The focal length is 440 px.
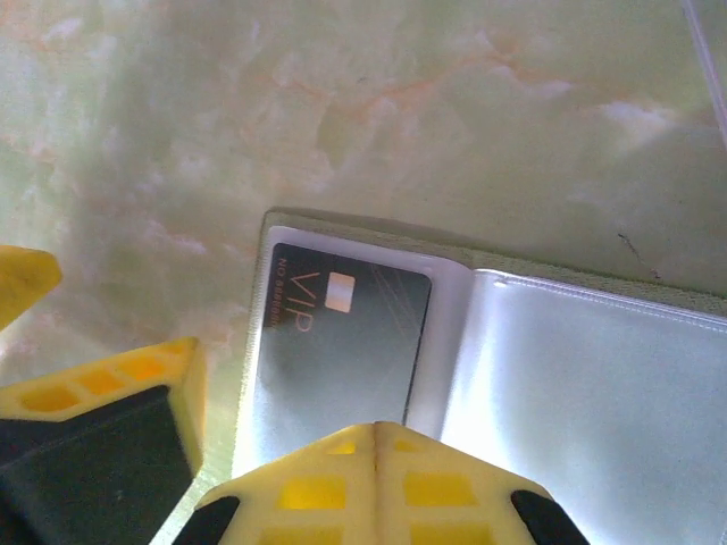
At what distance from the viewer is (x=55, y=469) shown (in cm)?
8.8

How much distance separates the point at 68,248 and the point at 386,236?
162 millimetres

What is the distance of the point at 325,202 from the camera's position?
0.15m

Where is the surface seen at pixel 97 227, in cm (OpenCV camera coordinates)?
(-12.1, -2.1, 19.7)

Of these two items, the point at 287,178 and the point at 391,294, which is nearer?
the point at 391,294

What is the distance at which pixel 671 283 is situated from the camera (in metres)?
0.11

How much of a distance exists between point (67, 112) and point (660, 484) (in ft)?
0.86

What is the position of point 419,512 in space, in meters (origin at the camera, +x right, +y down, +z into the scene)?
(0.007, 0.033, 0.061)

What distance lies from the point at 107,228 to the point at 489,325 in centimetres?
17.0

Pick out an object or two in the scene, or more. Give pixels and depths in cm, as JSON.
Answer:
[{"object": "dark card", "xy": [341, 329], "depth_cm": 13.4}]

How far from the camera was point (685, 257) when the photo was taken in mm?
106

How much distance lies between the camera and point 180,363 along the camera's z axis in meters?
0.13

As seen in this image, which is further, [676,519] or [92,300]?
[92,300]

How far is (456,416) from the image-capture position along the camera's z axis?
0.408ft

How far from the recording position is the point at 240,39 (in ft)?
0.52

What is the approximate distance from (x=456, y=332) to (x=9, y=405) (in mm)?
106

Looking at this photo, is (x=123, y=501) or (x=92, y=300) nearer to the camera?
(x=123, y=501)

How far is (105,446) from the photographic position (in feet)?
0.32
